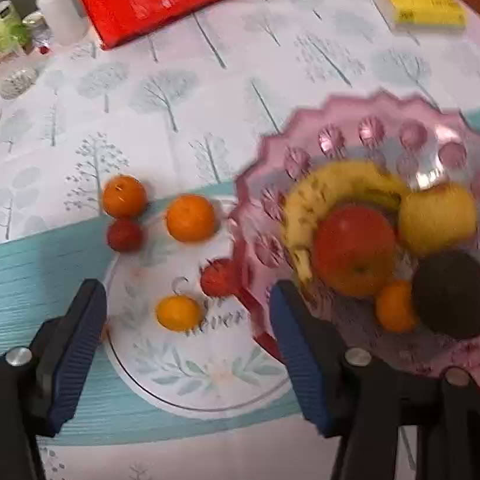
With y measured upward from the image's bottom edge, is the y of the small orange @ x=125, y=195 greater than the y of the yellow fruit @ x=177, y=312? Yes.
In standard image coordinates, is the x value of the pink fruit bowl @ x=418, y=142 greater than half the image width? Yes.
